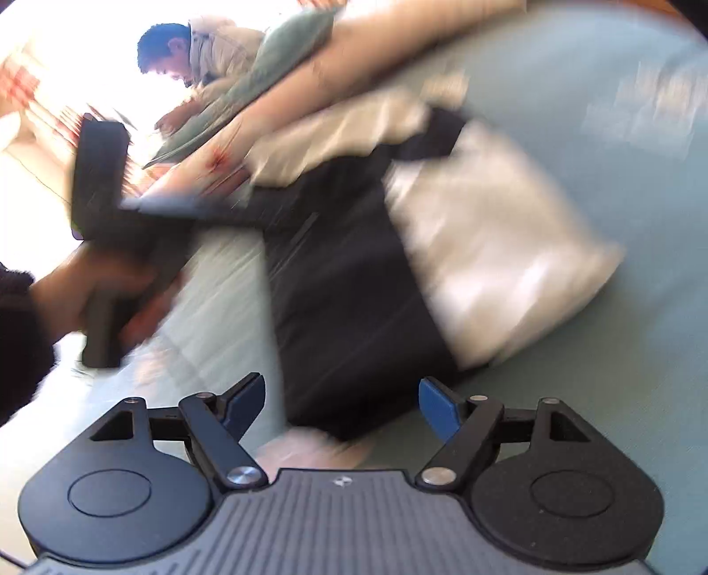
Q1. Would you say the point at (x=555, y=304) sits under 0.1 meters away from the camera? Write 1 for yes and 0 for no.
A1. 0

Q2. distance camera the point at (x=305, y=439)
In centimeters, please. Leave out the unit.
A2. 27.7

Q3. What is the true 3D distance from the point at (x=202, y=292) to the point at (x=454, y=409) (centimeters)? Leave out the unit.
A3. 62.5

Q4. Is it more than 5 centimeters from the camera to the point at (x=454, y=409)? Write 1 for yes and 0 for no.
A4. 1

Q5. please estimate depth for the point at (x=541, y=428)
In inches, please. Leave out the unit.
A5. 2.6

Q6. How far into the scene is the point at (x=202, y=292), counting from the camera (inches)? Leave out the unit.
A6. 24.9

